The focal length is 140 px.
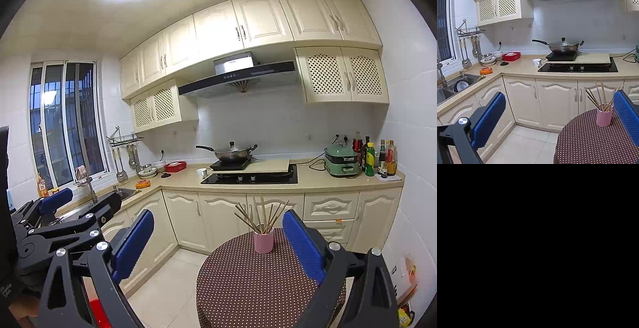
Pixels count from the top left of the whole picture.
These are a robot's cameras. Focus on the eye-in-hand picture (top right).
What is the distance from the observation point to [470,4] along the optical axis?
1.46 metres

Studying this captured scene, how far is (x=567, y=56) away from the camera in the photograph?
4.116ft

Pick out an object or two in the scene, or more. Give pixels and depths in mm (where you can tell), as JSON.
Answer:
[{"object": "wall rack", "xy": [470, 32], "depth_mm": 1549}, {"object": "L-shaped counter", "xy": [519, 69], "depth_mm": 1437}, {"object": "brown dotted cloth", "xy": [593, 155], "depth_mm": 500}, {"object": "sink", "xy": [437, 94]}, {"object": "pink cup", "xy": [604, 117], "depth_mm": 614}, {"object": "wok", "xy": [563, 47], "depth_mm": 1238}]

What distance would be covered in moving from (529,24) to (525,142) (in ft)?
4.80

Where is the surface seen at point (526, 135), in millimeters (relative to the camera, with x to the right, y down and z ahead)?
(-162, 657, 1584)

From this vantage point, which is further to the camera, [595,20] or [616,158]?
[595,20]

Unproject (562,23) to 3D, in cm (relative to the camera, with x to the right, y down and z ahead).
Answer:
(28.1, -69.9, 149.6)

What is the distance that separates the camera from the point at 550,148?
1.35 meters

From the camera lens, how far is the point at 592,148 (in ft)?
1.76

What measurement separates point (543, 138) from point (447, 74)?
1.33 meters

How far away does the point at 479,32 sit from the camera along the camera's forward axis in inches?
65.67

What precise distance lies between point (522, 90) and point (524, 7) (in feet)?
3.01

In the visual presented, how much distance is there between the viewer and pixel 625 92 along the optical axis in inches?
39.18

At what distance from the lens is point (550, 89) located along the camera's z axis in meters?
1.27

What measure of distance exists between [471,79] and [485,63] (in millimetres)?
432

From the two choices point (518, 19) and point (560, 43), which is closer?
point (560, 43)

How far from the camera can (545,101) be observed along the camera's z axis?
1.36 m

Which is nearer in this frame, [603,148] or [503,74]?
[603,148]
